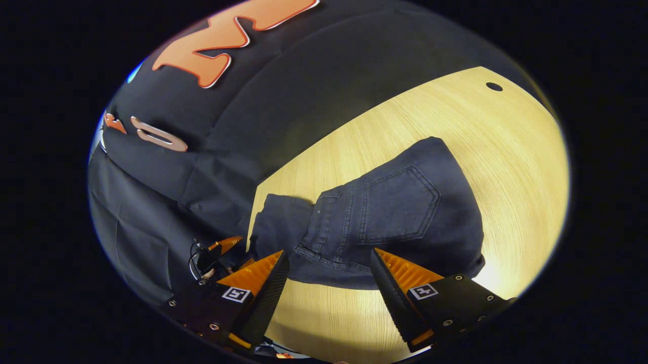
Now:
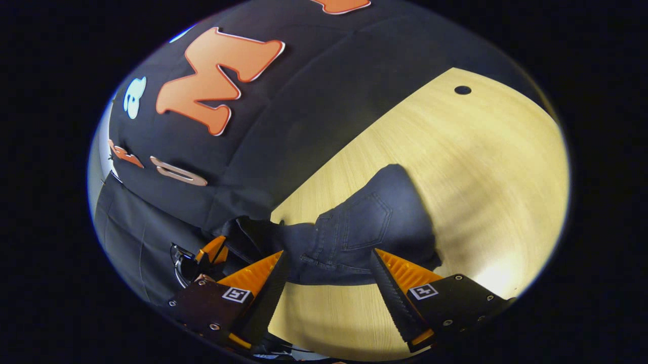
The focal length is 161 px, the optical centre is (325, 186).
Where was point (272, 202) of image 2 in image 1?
[260, 173]
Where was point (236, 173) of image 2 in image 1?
[222, 136]
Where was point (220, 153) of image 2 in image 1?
[207, 110]
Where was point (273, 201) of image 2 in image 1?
[262, 172]
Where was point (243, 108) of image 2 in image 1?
[246, 57]
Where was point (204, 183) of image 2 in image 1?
[184, 148]
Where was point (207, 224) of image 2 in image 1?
[184, 197]
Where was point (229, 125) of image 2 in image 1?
[224, 76]
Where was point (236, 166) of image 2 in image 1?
[223, 126]
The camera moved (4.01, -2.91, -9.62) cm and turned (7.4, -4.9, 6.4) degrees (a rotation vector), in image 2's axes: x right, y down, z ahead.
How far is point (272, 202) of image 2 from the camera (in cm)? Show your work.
In image 1: (260, 173)
Lens distortion: small
With the camera's turn undone = (260, 173) rotated by (-7.4, 4.9, -6.4) degrees = (276, 200)
Disparity in x = 276 − 272 = 4 px, too small to triangulate
Depth ≈ 71.1 cm
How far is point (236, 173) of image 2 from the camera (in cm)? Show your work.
In image 1: (222, 136)
Lens distortion: too large to triangulate
Depth ≈ 53.0 cm
